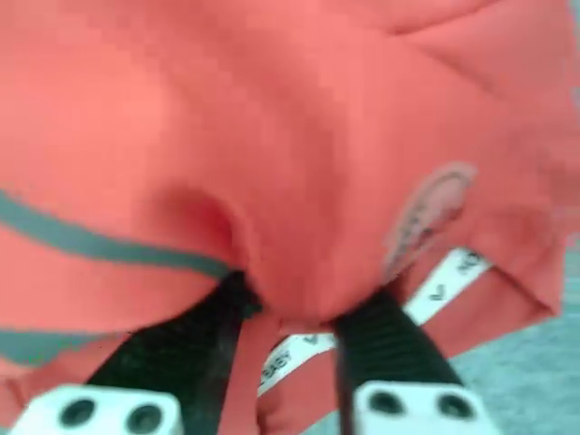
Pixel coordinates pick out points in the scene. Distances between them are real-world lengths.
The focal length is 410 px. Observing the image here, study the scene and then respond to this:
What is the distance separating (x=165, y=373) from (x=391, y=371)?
4.6cm

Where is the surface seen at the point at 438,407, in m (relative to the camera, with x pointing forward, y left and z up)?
(0.075, -0.028, -0.035)

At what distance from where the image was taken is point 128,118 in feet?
0.325

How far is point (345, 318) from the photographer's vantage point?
0.103 meters

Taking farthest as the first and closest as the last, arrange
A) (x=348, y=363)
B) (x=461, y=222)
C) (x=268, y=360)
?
(x=268, y=360)
(x=461, y=222)
(x=348, y=363)

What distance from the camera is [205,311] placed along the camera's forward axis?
10.3cm

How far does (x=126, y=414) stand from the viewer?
0.233 ft

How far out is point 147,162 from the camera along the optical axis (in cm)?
10.3

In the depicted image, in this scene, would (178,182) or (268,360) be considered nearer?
(178,182)

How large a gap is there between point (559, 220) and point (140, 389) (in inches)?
4.26

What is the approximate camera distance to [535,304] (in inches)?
4.68

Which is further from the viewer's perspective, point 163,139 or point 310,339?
point 310,339

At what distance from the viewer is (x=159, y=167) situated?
0.103 metres

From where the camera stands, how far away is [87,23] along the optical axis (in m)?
0.092

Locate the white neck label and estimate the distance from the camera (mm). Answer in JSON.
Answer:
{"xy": [444, 282], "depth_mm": 118}

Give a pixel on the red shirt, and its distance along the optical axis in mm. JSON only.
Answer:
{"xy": [272, 137], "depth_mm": 100}

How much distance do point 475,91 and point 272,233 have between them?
6.0 centimetres

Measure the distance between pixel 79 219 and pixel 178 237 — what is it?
1.01 inches

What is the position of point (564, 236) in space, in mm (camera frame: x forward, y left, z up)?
(110, -74, -6)
